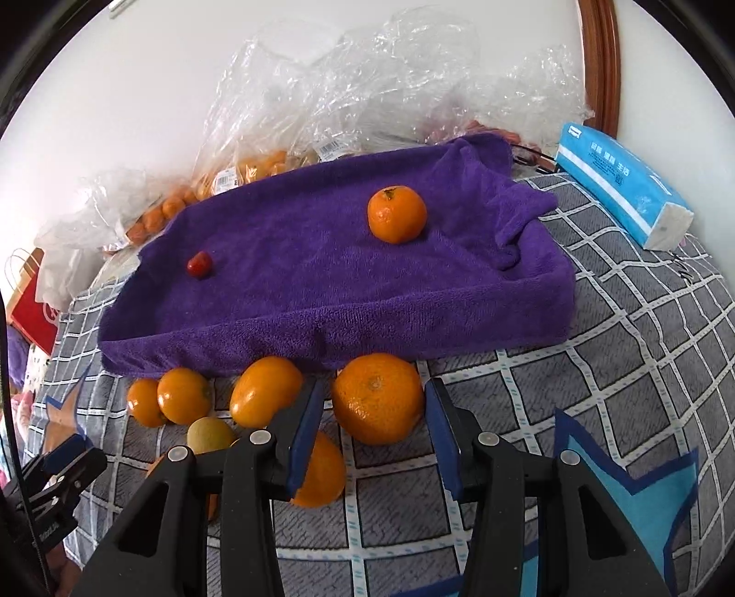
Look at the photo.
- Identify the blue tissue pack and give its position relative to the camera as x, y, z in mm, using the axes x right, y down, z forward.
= [218, -140, 185]
